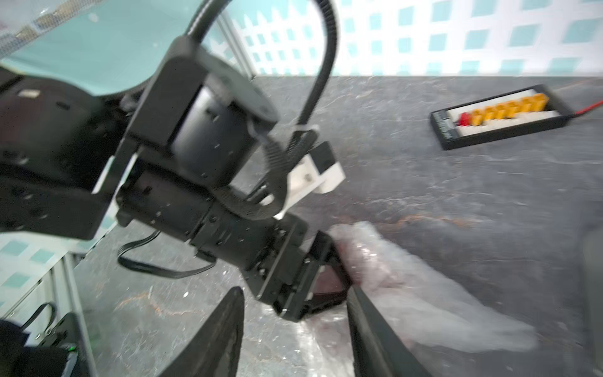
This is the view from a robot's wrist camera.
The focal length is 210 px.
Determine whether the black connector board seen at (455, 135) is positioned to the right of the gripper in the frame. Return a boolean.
true

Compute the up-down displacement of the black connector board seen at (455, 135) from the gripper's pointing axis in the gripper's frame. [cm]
0.8 centimeters up relative to the gripper axis.

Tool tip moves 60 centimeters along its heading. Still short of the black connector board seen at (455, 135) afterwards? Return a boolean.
false

